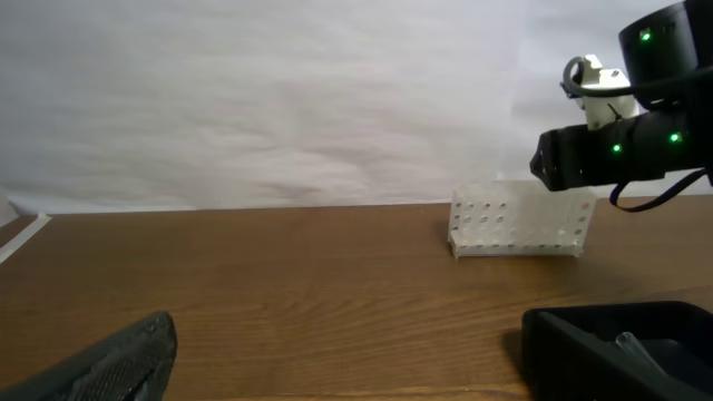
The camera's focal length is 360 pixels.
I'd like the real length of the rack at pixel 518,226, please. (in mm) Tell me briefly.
The length of the rack at pixel 518,226 is about 185 millimeters.
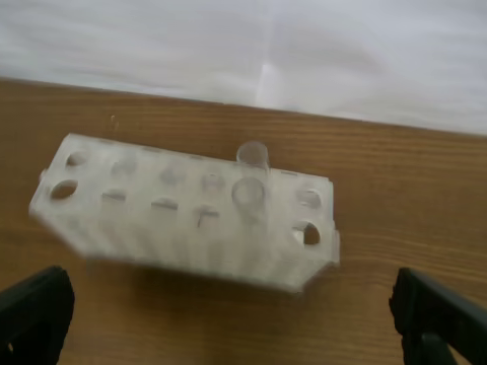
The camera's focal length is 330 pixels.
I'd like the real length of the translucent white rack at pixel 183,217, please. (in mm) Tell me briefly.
The length of the translucent white rack at pixel 183,217 is about 187 millimeters.
